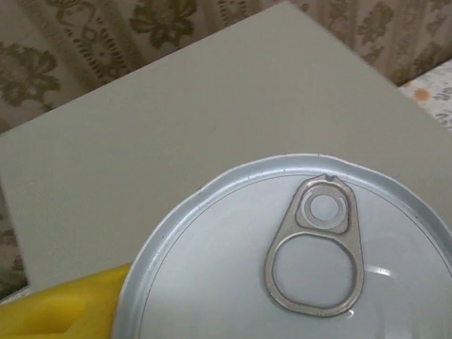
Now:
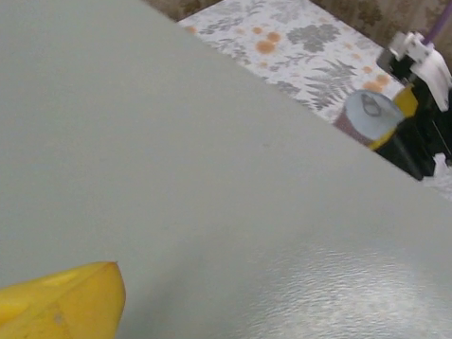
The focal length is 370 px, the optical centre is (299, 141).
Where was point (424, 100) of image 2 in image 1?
out of view
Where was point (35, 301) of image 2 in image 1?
on the gripper
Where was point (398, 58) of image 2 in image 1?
out of view
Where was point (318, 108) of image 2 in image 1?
out of view
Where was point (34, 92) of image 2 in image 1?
out of view
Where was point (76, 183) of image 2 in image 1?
out of view
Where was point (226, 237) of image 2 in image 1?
out of view
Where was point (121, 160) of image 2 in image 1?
out of view
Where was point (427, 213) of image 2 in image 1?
out of view
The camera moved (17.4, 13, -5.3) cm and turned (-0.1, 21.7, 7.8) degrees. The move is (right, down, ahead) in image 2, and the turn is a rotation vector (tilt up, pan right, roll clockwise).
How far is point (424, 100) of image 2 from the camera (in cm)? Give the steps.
In image 1: out of view, so can't triangulate
Depth by eye ≈ 36.5 cm
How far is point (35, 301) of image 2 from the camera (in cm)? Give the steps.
In image 1: it moves with the camera, so can't triangulate
Depth by eye ≈ 7.1 cm
